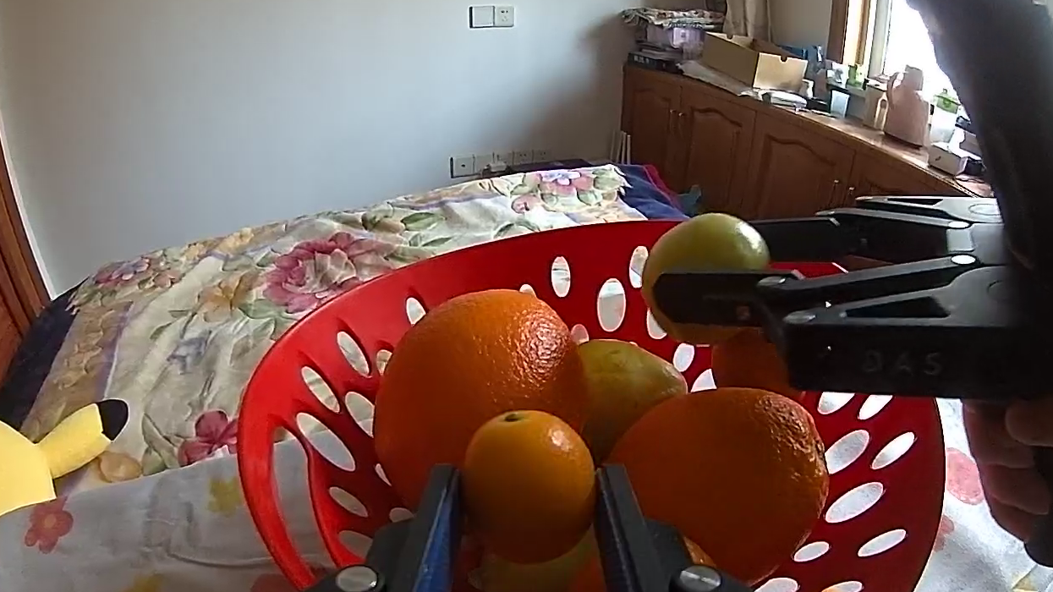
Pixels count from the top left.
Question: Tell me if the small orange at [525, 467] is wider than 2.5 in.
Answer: no

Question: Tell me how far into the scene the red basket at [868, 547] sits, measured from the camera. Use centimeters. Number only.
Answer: 13.6

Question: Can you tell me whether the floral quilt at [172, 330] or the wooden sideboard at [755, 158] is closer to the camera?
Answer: floral quilt

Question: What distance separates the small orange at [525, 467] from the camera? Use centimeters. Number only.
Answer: 10.6

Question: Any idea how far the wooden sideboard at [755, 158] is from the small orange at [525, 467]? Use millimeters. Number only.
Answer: 1664

